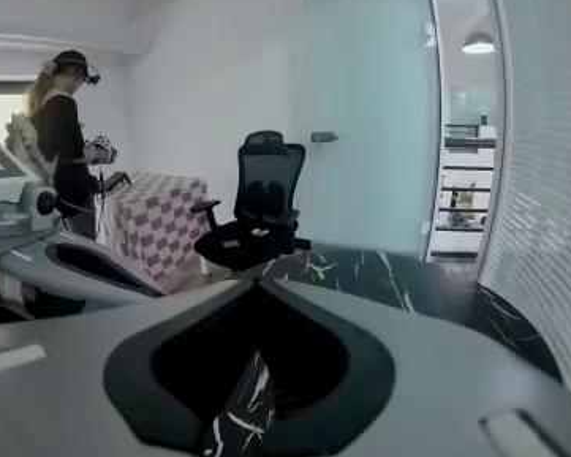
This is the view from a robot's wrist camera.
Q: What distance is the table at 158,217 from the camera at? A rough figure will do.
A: Maybe 4 ft.
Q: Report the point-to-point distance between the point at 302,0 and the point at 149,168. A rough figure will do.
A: It's about 8 ft.
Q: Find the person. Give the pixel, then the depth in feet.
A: 65,144, 3 ft
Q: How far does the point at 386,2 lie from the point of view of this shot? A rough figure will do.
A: It's about 4 ft away.
